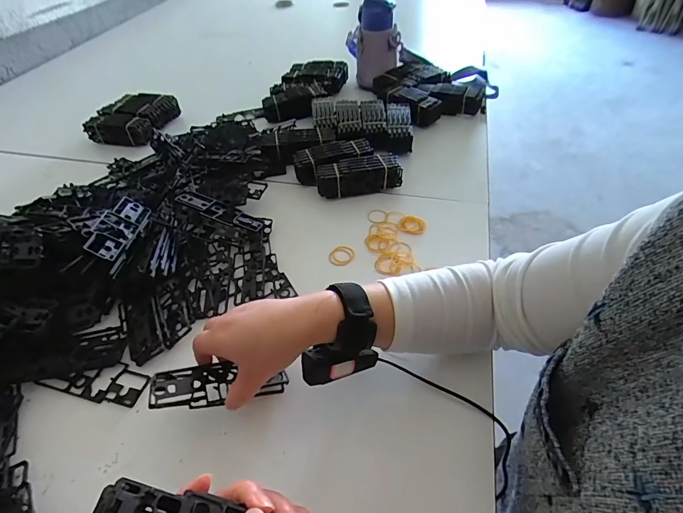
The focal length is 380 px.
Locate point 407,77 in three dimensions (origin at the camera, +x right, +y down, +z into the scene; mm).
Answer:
(142, -387, 821)

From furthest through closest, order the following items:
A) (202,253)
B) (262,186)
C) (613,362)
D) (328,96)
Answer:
(328,96) → (262,186) → (202,253) → (613,362)

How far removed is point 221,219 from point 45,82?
1.12 metres

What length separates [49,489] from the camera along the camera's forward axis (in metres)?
0.34

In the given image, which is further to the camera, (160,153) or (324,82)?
(324,82)

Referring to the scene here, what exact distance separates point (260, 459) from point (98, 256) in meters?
0.30

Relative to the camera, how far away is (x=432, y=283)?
1.156ft

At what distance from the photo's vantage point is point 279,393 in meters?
0.38

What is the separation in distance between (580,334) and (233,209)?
1.474 feet

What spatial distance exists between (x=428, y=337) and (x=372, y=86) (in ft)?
2.26

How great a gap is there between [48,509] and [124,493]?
222 millimetres

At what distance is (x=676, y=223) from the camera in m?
0.20

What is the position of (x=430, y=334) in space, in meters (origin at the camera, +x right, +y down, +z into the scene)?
(0.082, 0.071, 0.347)

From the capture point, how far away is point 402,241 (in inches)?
20.62

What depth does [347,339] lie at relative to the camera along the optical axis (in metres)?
0.32

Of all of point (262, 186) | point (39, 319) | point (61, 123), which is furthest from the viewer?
point (61, 123)

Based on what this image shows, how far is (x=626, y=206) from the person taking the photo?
195.4 centimetres

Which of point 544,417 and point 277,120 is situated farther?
point 277,120

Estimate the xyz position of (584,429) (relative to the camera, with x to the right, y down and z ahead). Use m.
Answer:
(0.160, 0.114, 0.250)

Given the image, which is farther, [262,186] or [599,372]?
[262,186]

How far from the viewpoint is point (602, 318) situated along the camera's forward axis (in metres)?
0.23

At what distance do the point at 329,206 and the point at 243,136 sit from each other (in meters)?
0.26

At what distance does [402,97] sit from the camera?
0.74 meters
